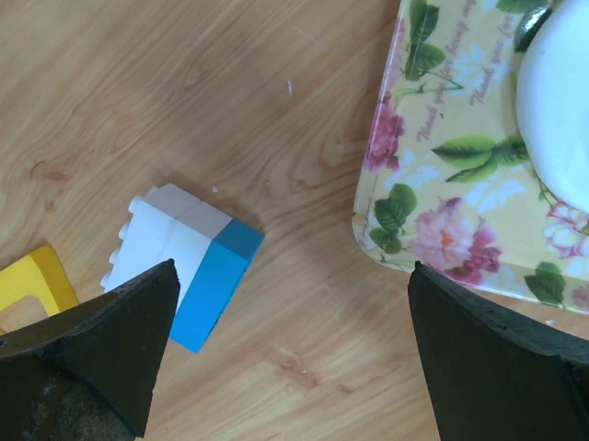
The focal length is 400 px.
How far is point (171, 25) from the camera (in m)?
0.183
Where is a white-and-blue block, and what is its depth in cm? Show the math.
Location: (194, 257)
Opposite edges: (119, 233), (232, 295)
Span in pixels = √((232 - 119)² + (295 - 233)²) = 129 px
True span ≈ 6.2 cm
Depth = focal length × true span / span in pixels = 400 × 6.2 / 129 = 19.2 cm
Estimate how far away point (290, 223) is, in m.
0.206
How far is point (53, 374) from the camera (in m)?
0.072
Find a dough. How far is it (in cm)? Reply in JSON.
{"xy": [580, 102], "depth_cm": 15.5}
